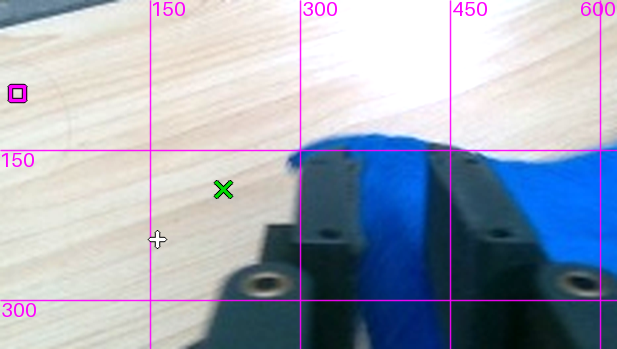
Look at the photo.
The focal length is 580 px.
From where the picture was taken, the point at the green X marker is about 8.3 inches away.
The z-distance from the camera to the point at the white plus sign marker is 7.8 inches.
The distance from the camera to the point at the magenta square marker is 9.6 inches.
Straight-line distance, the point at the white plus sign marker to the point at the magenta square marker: 4.0 inches.
